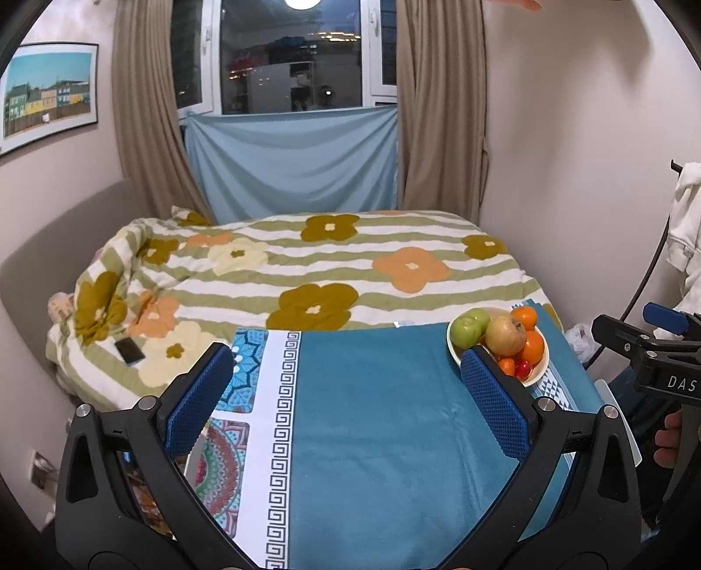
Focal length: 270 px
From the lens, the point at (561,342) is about 0.406 m away.
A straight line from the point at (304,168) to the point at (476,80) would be 1.161 m long.
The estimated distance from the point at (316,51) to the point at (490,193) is 1.313 m.
